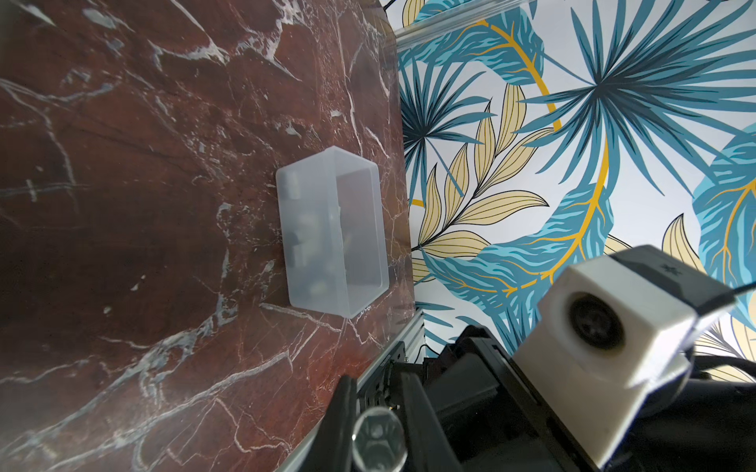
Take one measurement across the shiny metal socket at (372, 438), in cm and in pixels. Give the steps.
True size ~ 1.3 cm
Edges: (352, 438), (404, 438)
Size in the image = 404 - 352 = 52 px
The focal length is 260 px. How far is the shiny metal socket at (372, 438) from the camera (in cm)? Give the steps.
Distance from the camera = focal length * true size / size in the image = 260 * 1.3 / 52 = 6.5 cm
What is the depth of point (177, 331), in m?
0.171
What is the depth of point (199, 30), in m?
0.200
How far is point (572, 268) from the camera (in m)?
0.101
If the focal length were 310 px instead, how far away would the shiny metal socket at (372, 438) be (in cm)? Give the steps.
Distance from the camera = focal length * true size / size in the image = 310 * 1.3 / 52 = 7.8 cm
